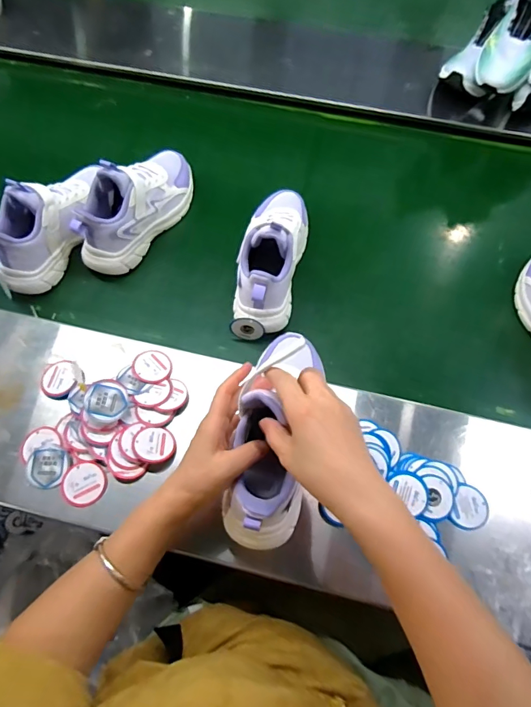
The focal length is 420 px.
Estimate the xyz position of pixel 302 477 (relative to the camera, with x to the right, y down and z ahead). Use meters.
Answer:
(0.029, 0.097, 0.328)

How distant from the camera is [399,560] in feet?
0.966

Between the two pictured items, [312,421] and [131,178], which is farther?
[131,178]

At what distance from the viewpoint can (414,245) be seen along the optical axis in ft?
2.206

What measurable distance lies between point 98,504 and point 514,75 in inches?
34.96

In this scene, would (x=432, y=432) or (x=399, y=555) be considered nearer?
(x=399, y=555)

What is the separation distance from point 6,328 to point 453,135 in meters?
0.844

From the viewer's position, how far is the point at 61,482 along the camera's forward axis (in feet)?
1.575

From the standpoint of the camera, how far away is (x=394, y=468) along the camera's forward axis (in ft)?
1.616

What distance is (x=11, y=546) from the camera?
0.696 m

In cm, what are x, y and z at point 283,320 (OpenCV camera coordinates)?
(2.6, -4.6, 59.3)

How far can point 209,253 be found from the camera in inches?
26.00

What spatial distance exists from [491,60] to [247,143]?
0.426 m

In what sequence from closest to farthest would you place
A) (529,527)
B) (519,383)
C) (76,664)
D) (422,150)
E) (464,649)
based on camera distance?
1. (464,649)
2. (76,664)
3. (529,527)
4. (519,383)
5. (422,150)

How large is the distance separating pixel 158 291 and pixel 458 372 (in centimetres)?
45.3

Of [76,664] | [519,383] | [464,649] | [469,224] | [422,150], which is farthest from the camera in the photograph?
[422,150]

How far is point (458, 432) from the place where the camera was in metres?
0.523

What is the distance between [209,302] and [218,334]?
5.5 cm

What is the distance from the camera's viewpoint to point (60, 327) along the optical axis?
55.0 cm

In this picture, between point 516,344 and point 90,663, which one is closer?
point 90,663

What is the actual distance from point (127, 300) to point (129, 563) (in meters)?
0.376

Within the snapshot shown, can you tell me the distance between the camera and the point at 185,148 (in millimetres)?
763

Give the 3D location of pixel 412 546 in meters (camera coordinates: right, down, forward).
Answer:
(0.103, 0.135, 0.295)
